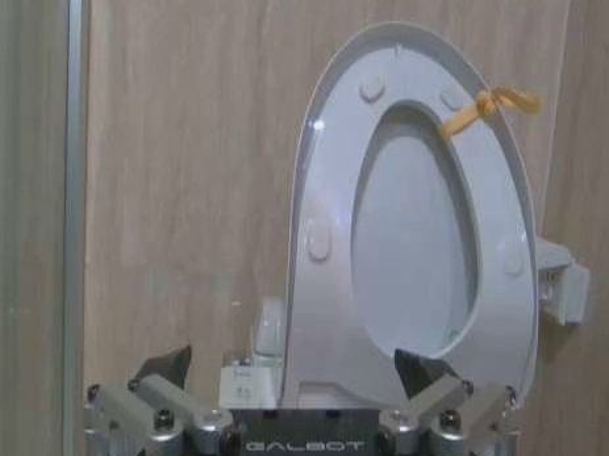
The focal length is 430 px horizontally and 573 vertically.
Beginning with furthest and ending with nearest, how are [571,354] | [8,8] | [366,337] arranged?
[571,354] > [8,8] > [366,337]

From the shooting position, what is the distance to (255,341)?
786mm

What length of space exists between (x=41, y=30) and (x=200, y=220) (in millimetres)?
402

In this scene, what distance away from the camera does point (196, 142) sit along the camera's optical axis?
34.81 inches

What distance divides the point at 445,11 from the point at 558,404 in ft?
2.324

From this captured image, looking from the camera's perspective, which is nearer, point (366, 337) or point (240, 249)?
point (366, 337)

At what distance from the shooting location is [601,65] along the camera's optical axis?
907 mm

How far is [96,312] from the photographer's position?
87.1 centimetres

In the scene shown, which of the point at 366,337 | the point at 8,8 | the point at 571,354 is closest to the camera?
the point at 366,337

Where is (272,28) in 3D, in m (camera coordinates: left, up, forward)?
(0.070, 0.320, 0.901)

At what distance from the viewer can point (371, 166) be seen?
2.163 feet

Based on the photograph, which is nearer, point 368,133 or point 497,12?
point 368,133

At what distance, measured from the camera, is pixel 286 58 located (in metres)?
0.907

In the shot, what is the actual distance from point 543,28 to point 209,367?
3.162 ft

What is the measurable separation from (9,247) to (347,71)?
66.6cm

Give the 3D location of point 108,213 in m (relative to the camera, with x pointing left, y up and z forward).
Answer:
(0.414, 0.022, 0.864)

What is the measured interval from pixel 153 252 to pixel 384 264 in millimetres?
497

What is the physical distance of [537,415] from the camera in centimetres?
103.5

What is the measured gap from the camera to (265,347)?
30.31 inches

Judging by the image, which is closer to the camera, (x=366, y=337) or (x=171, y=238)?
(x=366, y=337)

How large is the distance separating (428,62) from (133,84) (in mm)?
582

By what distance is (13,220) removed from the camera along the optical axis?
29.69 inches

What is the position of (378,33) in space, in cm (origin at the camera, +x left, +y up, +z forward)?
(-11.2, 22.6, 66.5)
